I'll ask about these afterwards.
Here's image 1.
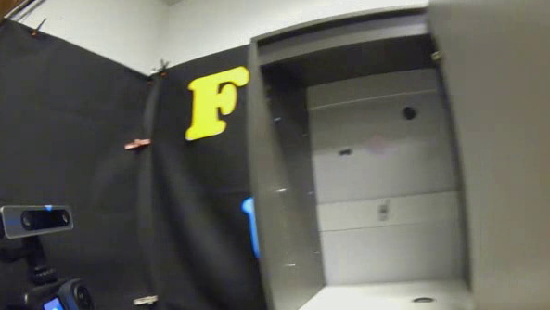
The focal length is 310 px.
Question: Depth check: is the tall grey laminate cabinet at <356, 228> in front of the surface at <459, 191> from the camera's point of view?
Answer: No

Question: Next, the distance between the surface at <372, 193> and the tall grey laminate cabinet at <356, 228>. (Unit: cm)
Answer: 10.7 centimeters

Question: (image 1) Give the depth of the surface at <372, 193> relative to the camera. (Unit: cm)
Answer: 68.7 centimeters

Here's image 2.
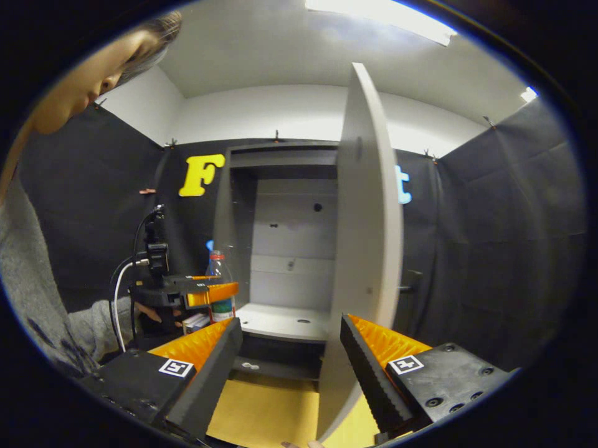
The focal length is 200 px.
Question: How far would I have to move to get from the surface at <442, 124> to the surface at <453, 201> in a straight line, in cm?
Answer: 105.1 centimeters

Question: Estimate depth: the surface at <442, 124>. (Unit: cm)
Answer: 131.6 centimeters

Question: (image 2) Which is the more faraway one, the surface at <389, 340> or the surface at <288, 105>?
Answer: The surface at <288, 105>

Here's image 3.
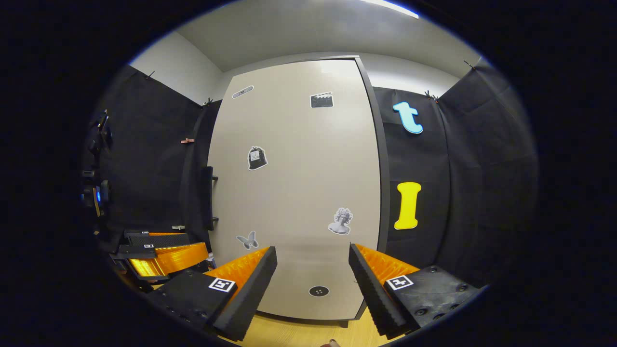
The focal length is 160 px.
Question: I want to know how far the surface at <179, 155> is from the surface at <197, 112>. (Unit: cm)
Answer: 48.6 centimeters

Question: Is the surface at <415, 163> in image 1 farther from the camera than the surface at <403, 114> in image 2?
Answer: No

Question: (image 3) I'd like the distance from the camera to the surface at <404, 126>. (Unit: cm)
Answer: 79.6 centimeters

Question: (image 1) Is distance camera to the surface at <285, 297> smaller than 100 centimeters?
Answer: Yes

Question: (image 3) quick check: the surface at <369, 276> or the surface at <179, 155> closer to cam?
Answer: The surface at <369, 276>

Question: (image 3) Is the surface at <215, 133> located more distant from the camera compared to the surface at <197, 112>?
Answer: No

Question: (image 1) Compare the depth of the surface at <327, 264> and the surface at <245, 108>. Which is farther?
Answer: The surface at <245, 108>

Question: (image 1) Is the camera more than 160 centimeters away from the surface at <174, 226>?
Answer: No

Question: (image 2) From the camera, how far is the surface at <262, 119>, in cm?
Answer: 130.1 centimeters

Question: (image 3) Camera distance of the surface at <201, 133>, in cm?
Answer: 98.0 centimeters

